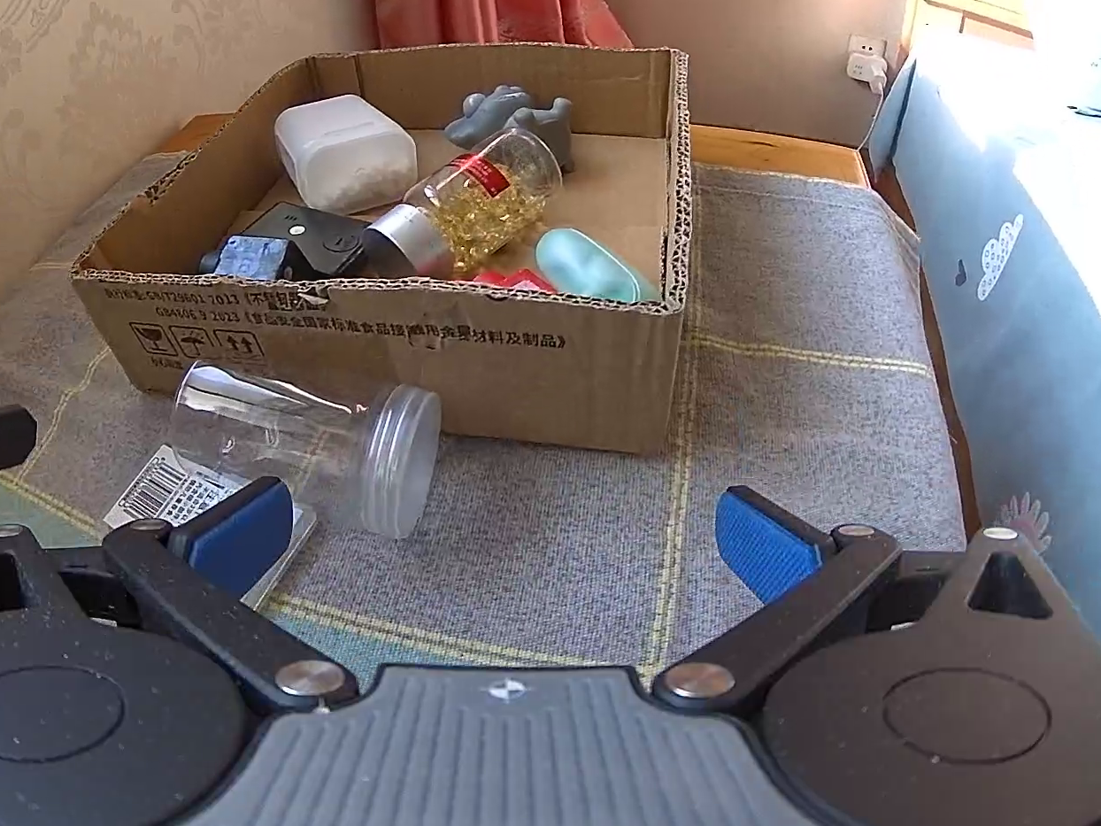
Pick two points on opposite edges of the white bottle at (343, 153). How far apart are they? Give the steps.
Physical span ≈ 6.9 cm
Edges: (285, 168), (411, 137)
Apparent span = √((411 - 285)² + (168 - 137)²) = 130 px
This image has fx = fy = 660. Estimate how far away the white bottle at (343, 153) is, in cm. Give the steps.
Depth = focal length × physical span / apparent span = 660 × 6.9 / 130 = 35.0 cm
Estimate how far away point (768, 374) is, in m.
0.274
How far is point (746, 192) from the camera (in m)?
0.376
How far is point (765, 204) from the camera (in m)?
0.366
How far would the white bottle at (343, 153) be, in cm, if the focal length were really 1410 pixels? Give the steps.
Depth = focal length × physical span / apparent span = 1410 × 6.9 / 130 = 74.8 cm
